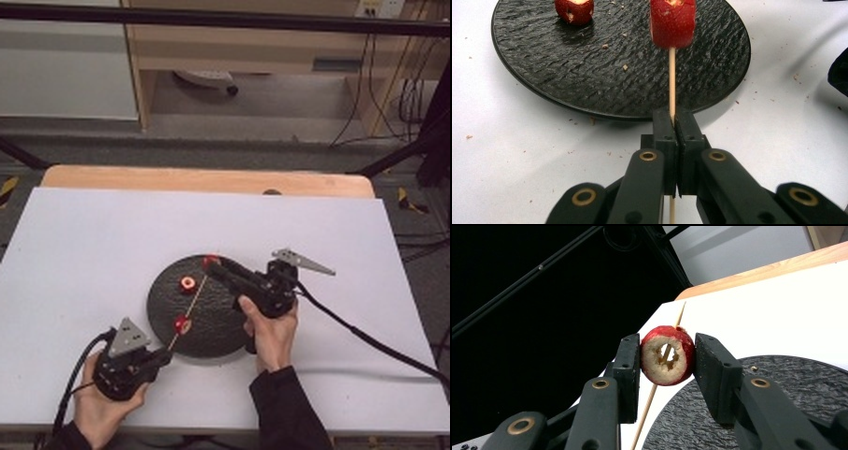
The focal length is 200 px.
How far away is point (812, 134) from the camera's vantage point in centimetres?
16.0

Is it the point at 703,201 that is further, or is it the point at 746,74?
the point at 746,74

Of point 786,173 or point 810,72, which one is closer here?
point 786,173

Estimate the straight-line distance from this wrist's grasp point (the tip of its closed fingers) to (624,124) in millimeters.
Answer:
39

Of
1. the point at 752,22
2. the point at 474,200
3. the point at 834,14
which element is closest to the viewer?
the point at 474,200

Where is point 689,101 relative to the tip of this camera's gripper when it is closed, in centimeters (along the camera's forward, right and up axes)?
(2.1, 1.7, 1.5)

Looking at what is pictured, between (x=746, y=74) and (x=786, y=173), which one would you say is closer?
(x=786, y=173)

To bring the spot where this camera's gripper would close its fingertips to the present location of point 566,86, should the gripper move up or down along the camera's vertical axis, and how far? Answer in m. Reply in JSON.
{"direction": "up", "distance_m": 0.024}

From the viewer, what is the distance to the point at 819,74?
20.3 centimetres

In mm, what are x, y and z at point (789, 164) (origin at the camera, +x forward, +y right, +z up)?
(142, 99, -37)

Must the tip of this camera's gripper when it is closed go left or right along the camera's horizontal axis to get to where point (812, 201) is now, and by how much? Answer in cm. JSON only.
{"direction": "right", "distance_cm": 3.4}

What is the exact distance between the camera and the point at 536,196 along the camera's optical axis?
0.110 meters

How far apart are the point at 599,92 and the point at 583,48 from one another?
51 millimetres

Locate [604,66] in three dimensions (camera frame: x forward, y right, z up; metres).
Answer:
(0.152, -0.035, 0.034)

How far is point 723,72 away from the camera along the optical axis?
15.7 centimetres

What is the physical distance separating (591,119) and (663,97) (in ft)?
0.169

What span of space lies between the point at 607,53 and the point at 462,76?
10.3 cm

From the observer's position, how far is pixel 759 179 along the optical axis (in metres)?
0.133

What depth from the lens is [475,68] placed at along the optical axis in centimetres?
14.8

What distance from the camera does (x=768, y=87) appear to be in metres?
0.183

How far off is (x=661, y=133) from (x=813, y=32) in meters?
0.277

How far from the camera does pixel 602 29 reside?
0.177 m

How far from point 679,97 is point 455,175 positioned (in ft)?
0.445

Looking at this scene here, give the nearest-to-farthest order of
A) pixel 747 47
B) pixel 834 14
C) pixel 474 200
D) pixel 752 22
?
1. pixel 474 200
2. pixel 747 47
3. pixel 752 22
4. pixel 834 14

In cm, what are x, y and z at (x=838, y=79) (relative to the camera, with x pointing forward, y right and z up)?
(16.4, 15.3, 2.6)

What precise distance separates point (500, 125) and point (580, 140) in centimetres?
5.1

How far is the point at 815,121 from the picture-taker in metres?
0.168
